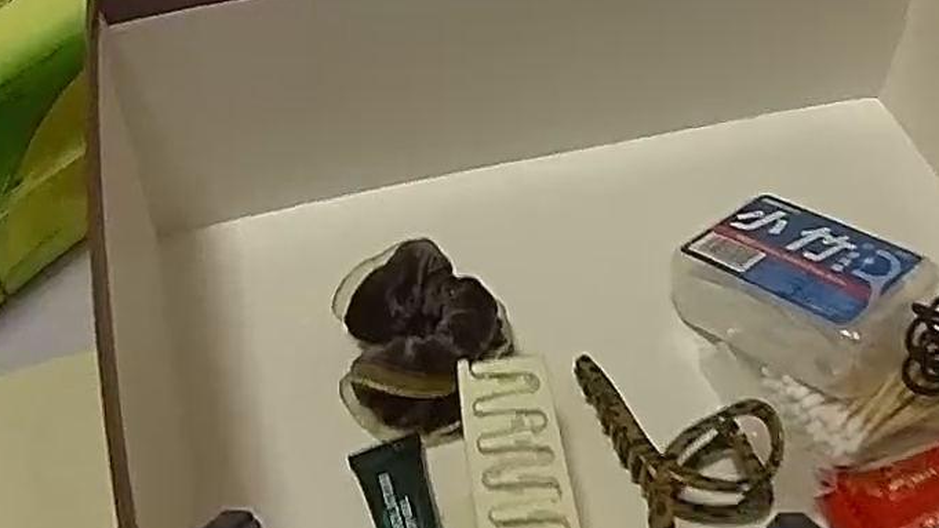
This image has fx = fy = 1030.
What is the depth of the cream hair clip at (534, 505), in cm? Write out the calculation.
Physical span ≈ 3.0 cm
Edges: (474, 518), (578, 497)
Span in pixels = √((578 - 474)² + (518 - 497)²) = 106 px
Distance = focal length · physical span / span in pixels = 1030 · 3.0 / 106 = 29.2 cm
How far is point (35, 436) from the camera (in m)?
0.332
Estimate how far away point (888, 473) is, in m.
0.317
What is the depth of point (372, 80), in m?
0.370
